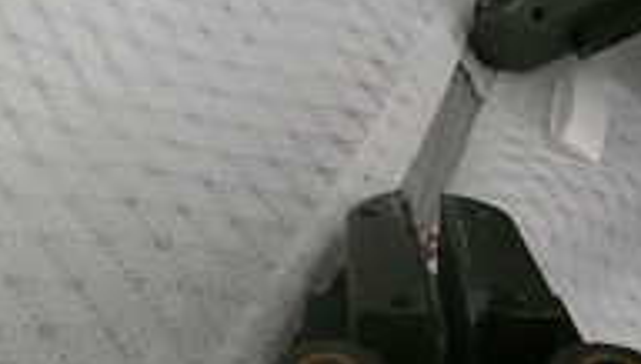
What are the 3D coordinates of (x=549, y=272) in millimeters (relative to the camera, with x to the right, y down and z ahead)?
(47, 19, 147)

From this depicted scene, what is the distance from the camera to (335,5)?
0.15 meters

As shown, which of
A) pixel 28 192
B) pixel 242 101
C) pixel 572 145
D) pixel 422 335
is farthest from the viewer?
pixel 572 145

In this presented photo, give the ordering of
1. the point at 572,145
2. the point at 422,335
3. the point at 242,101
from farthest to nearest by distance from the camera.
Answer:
the point at 572,145, the point at 242,101, the point at 422,335

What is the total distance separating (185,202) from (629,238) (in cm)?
10.5

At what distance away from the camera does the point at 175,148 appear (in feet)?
0.40

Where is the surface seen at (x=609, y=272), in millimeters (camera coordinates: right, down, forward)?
(65, 20, 160)

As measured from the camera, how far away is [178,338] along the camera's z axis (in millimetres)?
112

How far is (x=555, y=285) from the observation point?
5.82 inches

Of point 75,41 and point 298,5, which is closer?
point 75,41

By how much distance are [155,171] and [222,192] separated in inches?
0.46

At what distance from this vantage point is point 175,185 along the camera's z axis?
12.1cm

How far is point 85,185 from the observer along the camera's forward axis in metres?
0.11

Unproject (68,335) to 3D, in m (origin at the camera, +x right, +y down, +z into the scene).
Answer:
(-0.037, 0.022, 0.105)

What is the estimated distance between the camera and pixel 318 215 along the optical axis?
132 millimetres

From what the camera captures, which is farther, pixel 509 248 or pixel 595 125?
pixel 595 125

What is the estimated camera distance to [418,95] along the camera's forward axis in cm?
15.3

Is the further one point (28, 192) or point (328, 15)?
point (328, 15)

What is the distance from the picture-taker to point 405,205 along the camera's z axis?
11.1cm

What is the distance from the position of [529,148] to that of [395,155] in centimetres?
3.6

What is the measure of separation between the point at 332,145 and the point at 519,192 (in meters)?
0.04
